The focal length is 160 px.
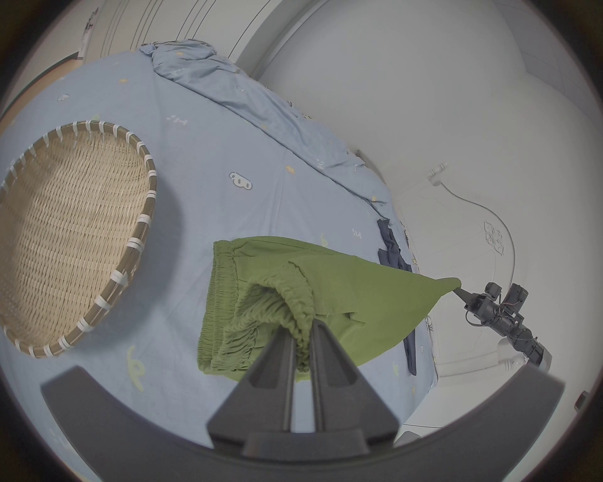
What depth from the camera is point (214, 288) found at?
188mm

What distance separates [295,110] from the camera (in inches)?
26.54

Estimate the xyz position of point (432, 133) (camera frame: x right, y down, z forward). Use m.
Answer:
(1.330, -1.096, 1.172)

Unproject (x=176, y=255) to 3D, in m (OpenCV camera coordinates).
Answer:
(-0.168, 0.019, 0.184)

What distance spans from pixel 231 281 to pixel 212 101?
21.34 inches

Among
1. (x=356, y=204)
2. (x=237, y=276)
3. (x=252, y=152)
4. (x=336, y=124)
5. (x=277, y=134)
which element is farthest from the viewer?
(x=336, y=124)

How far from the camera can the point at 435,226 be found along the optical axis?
3.040 ft

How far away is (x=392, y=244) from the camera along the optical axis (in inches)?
27.48

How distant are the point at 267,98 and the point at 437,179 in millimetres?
1302

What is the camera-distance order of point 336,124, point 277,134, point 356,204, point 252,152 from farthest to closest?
point 336,124 → point 356,204 → point 277,134 → point 252,152

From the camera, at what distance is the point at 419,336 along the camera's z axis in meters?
0.602

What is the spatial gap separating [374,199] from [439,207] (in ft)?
2.029

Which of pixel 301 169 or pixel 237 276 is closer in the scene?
pixel 237 276

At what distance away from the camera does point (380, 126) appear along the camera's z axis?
1.243 m

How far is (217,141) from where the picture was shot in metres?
0.315

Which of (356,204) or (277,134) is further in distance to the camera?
(356,204)

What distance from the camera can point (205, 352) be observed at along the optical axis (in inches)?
5.93

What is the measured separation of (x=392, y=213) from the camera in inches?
35.07

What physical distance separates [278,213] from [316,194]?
19.0 centimetres

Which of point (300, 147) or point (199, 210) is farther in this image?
point (300, 147)

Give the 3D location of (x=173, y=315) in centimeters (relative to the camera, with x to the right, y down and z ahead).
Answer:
(-15.5, 9.0, 15.3)

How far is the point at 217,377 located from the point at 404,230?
4.282 feet

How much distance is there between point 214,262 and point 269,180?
25.0cm
